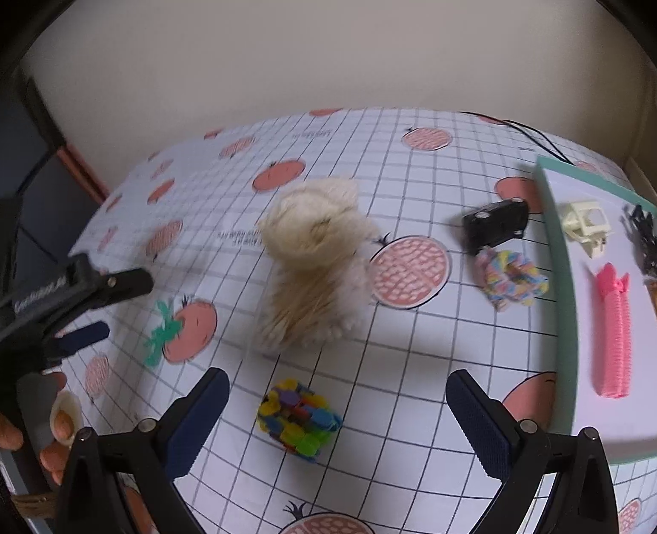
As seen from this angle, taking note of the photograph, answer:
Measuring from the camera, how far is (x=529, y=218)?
0.634 feet

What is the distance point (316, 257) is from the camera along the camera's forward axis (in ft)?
0.522

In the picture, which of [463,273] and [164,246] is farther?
[164,246]

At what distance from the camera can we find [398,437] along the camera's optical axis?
12.8 cm

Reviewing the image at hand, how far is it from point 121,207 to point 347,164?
55.6cm

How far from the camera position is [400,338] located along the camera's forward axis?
0.541 ft

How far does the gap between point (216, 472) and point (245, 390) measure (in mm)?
70

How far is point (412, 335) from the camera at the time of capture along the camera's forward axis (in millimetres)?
164

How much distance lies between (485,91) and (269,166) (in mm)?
399

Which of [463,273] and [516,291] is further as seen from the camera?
[463,273]

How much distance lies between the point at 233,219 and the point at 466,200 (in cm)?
24.9

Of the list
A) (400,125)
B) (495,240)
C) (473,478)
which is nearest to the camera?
(473,478)

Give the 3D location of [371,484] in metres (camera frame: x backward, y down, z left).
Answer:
(-0.114, 0.127, -0.025)

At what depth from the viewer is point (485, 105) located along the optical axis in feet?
1.148

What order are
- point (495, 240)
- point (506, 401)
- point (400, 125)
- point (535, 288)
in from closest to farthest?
point (506, 401)
point (535, 288)
point (495, 240)
point (400, 125)

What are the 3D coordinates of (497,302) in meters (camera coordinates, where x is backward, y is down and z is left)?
(-0.157, 0.022, -0.119)

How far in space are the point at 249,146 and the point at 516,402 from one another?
1.595ft

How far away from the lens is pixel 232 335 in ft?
0.649

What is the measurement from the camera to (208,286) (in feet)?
0.774

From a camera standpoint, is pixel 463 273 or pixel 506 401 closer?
pixel 506 401

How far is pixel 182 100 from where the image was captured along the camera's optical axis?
0.539 m

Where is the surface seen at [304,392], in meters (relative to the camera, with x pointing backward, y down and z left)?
(-0.137, 0.071, 0.014)

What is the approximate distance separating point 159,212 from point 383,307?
39.2 cm
